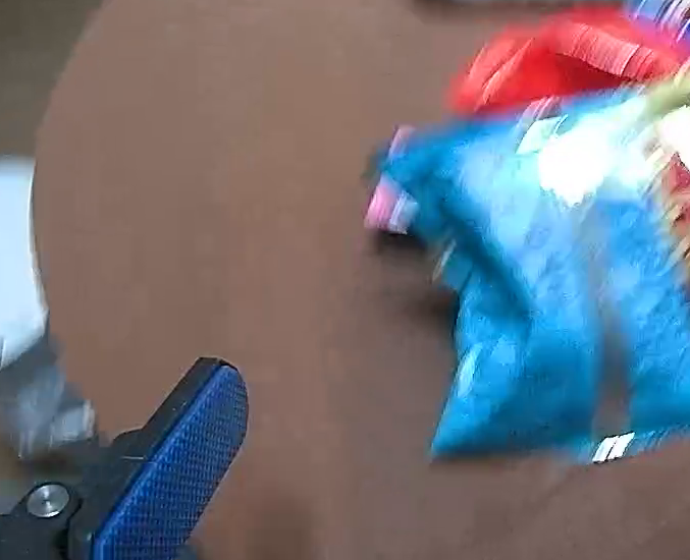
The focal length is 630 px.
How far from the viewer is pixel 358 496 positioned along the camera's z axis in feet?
0.638

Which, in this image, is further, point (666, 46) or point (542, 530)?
point (666, 46)

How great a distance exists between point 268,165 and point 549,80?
0.130m

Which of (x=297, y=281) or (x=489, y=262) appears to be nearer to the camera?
(x=489, y=262)

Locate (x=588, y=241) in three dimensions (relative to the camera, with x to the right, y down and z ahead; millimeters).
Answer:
(69, -10, 169)

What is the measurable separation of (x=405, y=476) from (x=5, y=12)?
173.8 cm

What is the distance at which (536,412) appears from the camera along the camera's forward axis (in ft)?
0.590

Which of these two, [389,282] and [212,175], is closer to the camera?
[389,282]

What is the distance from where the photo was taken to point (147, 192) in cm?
28.6

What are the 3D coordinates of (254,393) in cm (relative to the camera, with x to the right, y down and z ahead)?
(-3.3, 4.0, 22.0)

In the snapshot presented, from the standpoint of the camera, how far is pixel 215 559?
7.41 inches

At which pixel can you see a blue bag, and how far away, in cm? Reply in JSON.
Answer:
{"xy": [564, 277], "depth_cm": 16.9}

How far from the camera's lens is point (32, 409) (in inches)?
22.10

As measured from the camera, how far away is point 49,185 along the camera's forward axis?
0.992ft

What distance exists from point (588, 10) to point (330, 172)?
0.623 feet

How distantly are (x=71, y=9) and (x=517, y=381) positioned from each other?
1.544 metres

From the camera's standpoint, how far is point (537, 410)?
17.9 cm

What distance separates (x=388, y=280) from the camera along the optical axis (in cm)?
23.8
